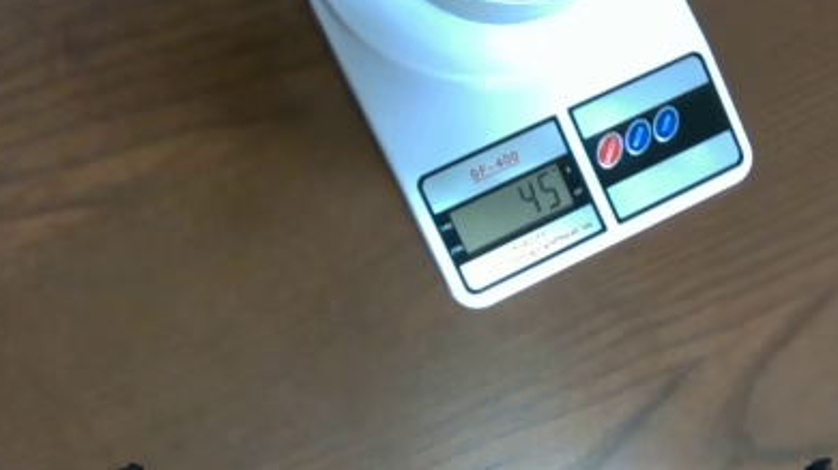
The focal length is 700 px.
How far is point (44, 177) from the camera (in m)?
0.299
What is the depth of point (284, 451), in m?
0.302
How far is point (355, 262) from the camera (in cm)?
31.1
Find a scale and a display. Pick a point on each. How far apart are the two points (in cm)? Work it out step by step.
Scale: pixel (555, 121), depth ≈ 30.4 cm
Display: pixel (531, 198), depth ≈ 30.3 cm
Offset across the image ≈ 3.5 cm
Depth offset = 30.4 − 30.3 = 0.1 cm
Total distance = √(offset across the image² + depth offset²) = √(3.5² + 0.1²) = 3.5 cm
